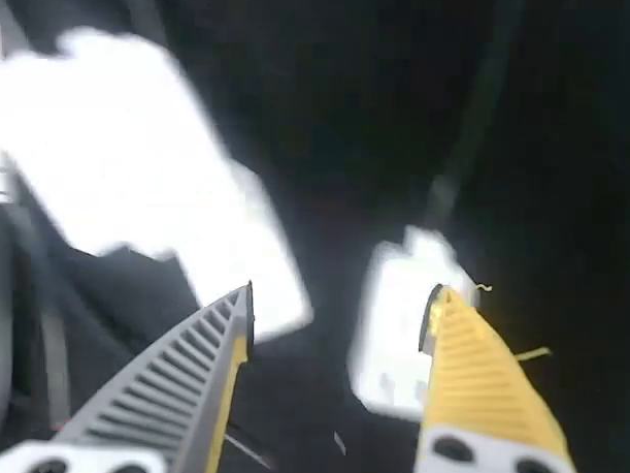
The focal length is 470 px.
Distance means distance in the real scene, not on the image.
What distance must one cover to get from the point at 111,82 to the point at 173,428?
0.11 meters

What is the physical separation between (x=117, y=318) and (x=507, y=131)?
0.15 m

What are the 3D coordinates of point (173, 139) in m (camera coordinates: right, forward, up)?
(-0.046, 0.152, 0.032)

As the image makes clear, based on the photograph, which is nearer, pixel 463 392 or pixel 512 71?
pixel 463 392

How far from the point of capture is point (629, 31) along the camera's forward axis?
15.4 cm

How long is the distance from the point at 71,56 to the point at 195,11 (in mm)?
41

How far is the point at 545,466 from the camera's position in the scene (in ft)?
0.24

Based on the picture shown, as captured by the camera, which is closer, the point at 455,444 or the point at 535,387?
the point at 455,444

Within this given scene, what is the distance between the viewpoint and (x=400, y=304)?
16.6 cm

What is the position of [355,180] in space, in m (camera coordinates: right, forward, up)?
(0.013, 0.158, 0.019)

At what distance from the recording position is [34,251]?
0.510 feet

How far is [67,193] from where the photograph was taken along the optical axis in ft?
0.50

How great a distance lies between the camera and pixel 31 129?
0.489 feet

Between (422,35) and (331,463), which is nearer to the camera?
(422,35)

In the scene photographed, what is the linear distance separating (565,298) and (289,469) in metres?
0.12

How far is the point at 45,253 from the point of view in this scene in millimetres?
156

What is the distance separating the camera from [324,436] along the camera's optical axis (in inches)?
6.81
